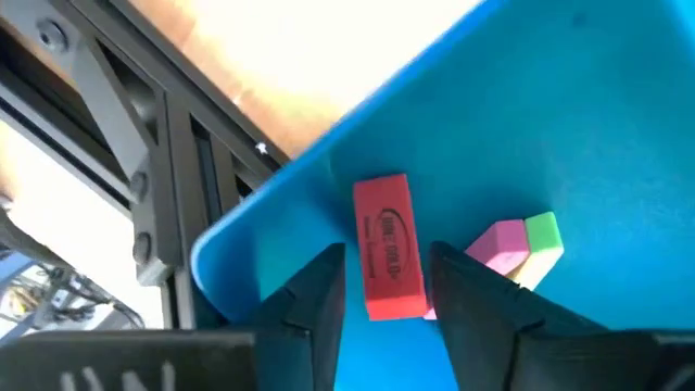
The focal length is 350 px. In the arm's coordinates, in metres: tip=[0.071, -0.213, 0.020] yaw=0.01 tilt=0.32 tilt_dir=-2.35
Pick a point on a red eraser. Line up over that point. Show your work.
Red eraser: pixel (390, 261)
Where the gripper would land: (384, 255)
Offset right in the image ~ 0.002 m
Offset up in the image ~ -0.002 m
Image right, in the arm's axes = (cos(yaw), sin(yaw)) = (cos(0.01), sin(0.01)) = (1.000, 0.010)
Image up, in the arm's axes = (-sin(yaw), cos(yaw)) = (-0.010, 1.000)
Move = offset right * image right + offset up * image up = 0.002 * (1.000, 0.010) + (-0.002) * (-0.010, 1.000) = (0.002, -0.002) m
New position = tip + move = (0.071, -0.213) + (0.002, -0.002) = (0.073, -0.215) m
Length of the move = sqrt(0.002**2 + (-0.002)**2) = 0.003 m
Lined up before moving (within 0.02 m)? 0.003 < 0.02, so yes
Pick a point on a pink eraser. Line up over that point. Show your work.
Pink eraser: pixel (500, 247)
Where the gripper would land: (384, 255)
Offset right in the image ~ 0.038 m
Offset up in the image ~ -0.005 m, ignoring height (the point only appears above the landing spot because of the viewpoint)
Image right, in the arm's axes = (cos(yaw), sin(yaw)) = (cos(0.01), sin(0.01)) = (1.000, 0.010)
Image up, in the arm's axes = (-sin(yaw), cos(yaw)) = (-0.010, 1.000)
Move = offset right * image right + offset up * image up = 0.038 * (1.000, 0.010) + (-0.005) * (-0.010, 1.000) = (0.038, -0.005) m
New position = tip + move = (0.071, -0.213) + (0.038, -0.005) = (0.109, -0.218) m
Length of the move = sqrt(0.038**2 + (-0.005)**2) = 0.038 m
Lined up before moving (within 0.02 m)? 0.038 >= 0.02, so no
